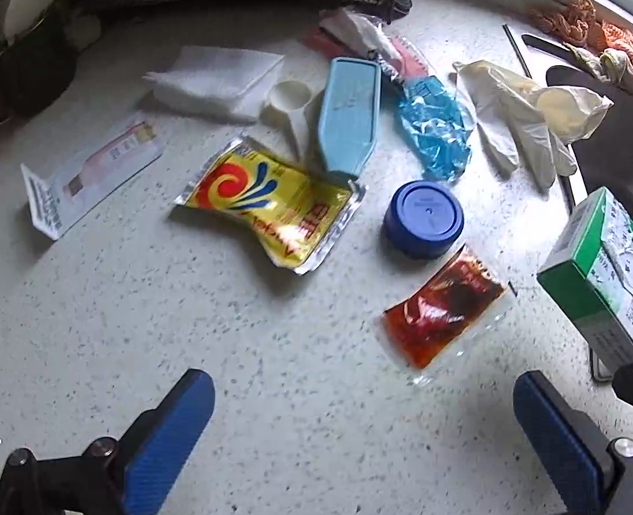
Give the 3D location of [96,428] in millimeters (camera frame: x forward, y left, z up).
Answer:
(152, 127, -92)

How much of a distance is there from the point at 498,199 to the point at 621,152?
421mm

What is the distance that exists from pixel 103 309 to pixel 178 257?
0.186 feet

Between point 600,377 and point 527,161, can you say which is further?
point 527,161

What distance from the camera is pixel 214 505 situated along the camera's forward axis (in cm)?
13.9

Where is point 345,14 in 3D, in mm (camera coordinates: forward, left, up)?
(247, -18, 207)

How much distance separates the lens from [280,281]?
0.186 meters

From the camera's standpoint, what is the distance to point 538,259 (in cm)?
19.0

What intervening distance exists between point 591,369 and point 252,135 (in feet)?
0.882

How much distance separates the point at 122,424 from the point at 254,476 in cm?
7.7

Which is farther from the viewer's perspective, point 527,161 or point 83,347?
point 527,161

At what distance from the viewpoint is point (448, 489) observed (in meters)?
0.140

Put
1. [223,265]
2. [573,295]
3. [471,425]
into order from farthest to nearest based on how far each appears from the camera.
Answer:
[223,265] > [471,425] > [573,295]

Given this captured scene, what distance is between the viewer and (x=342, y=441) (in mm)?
153

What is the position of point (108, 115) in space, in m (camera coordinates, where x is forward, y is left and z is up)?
(0.243, 0.179, 0.119)

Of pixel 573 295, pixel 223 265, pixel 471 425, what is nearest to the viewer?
pixel 573 295

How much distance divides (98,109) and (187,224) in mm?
166

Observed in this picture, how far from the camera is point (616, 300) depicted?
104 mm

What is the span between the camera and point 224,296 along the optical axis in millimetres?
183

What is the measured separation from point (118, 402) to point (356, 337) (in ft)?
0.447

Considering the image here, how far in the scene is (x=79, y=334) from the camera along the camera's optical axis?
0.173 m

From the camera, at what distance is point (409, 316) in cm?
17.7

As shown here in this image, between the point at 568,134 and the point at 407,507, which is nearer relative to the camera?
the point at 407,507
